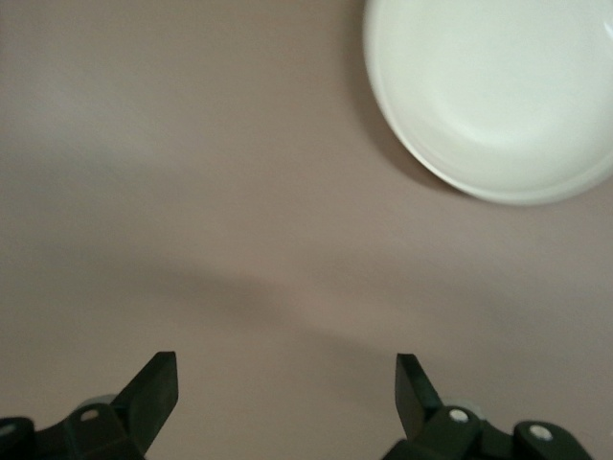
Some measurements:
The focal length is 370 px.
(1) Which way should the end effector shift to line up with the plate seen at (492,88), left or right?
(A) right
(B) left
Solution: (A)
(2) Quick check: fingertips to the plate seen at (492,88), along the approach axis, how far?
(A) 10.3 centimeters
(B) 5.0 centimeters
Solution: (A)
